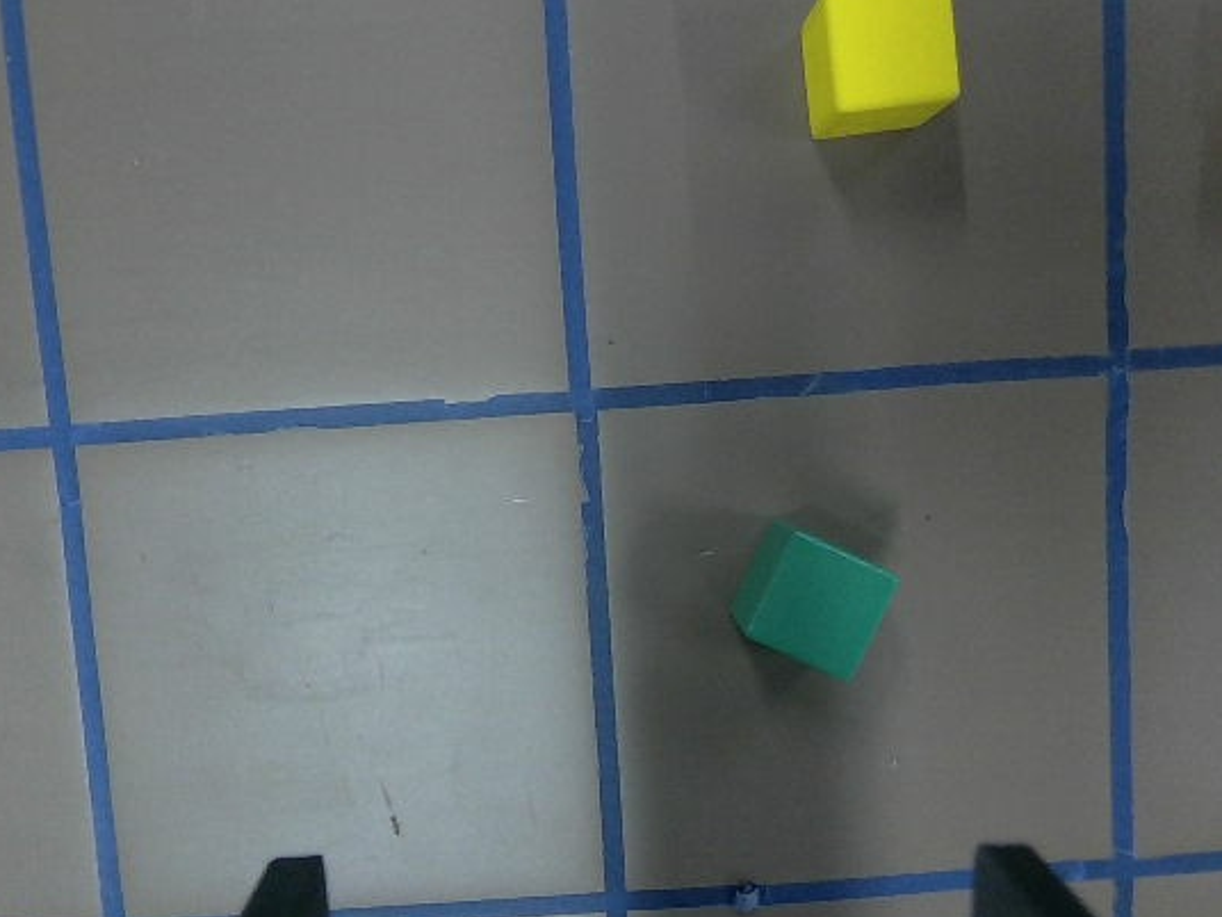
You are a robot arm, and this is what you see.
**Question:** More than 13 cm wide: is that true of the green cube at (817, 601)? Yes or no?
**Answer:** no

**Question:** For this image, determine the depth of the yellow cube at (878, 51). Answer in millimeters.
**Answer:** It's roughly 413 mm from the lens.

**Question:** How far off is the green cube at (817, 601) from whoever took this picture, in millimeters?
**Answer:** It's about 439 mm away.

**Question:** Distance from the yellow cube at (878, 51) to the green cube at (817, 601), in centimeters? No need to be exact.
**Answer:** About 22 cm apart.

